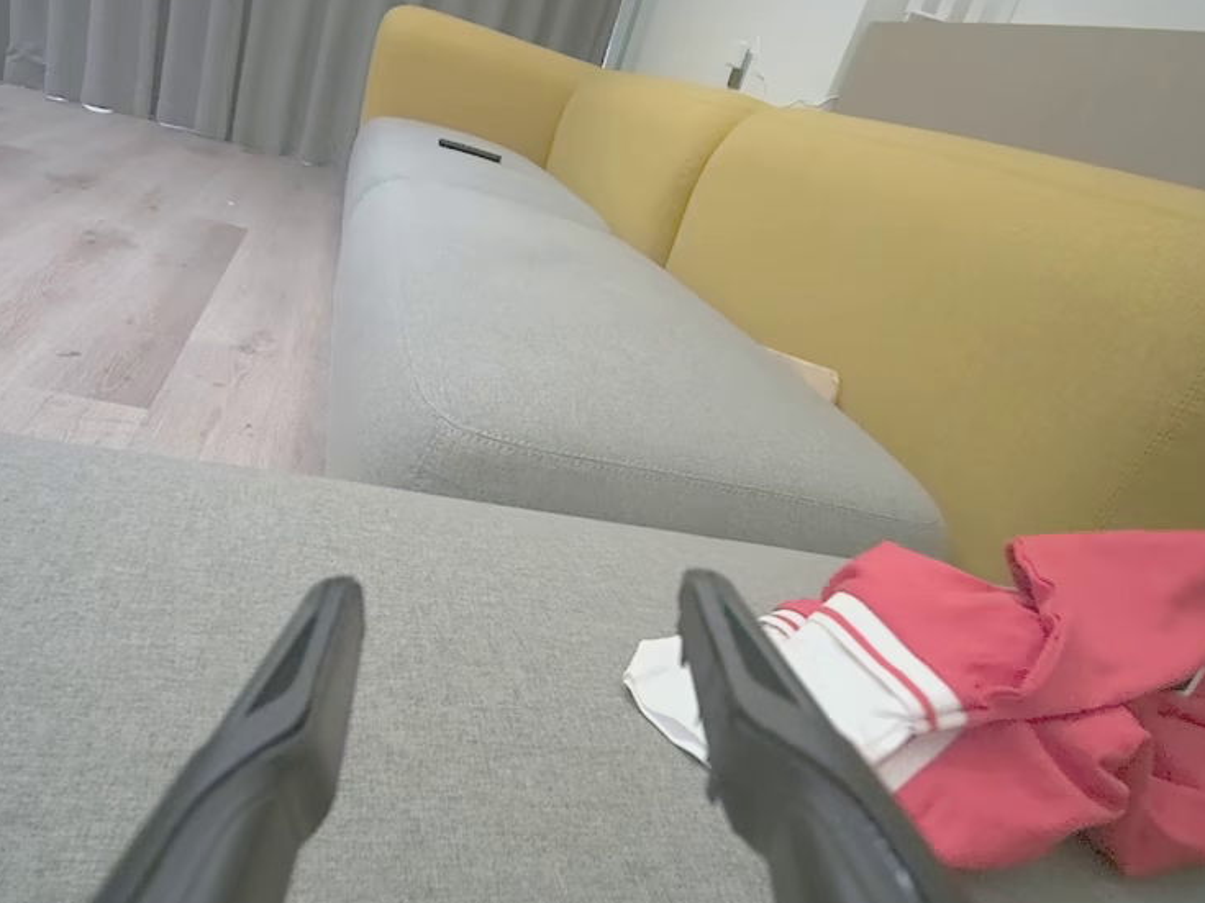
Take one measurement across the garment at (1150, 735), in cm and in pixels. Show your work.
True size ≈ 13.5 cm
Edges: (1144, 874), (1159, 533)
Apparent size = √((1159 − 1144)² + (874 − 533)²) = 341 px
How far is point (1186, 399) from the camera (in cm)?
64.2
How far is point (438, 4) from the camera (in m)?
3.15
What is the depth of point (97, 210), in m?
1.95
